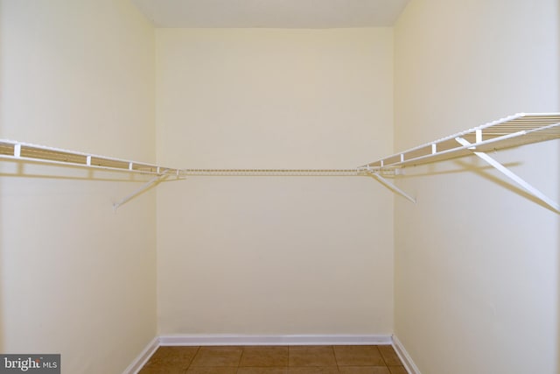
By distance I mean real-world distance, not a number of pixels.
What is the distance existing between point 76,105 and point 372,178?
2.18m

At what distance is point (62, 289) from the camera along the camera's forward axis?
4.44 ft

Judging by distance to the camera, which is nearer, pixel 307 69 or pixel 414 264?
pixel 414 264

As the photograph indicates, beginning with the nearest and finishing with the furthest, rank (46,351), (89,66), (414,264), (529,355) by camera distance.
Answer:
(529,355)
(46,351)
(89,66)
(414,264)

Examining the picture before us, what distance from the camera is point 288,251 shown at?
94.0 inches

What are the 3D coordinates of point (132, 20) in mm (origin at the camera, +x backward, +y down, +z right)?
(-2033, -1274, -1129)

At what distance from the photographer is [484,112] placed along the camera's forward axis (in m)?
1.18

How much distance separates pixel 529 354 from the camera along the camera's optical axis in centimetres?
97

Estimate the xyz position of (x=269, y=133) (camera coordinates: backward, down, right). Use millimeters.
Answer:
(-2393, -481, -91)

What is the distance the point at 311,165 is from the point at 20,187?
1884mm

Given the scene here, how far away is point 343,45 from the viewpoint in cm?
237

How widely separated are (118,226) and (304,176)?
1.49 metres

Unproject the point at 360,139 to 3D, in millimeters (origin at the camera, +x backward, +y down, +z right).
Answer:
(-2375, -423, 716)

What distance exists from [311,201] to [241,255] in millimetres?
799

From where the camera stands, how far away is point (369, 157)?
93.4 inches

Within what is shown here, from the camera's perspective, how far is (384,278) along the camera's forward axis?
2365 mm

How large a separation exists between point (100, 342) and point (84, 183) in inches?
38.7

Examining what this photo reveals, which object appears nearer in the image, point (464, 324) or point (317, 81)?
point (464, 324)

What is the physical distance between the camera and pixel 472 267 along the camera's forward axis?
1.28 meters

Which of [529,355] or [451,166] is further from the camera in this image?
[451,166]

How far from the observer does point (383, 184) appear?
2.38m

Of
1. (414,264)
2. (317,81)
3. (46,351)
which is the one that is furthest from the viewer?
(317,81)

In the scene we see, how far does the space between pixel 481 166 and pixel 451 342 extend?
38.5 inches
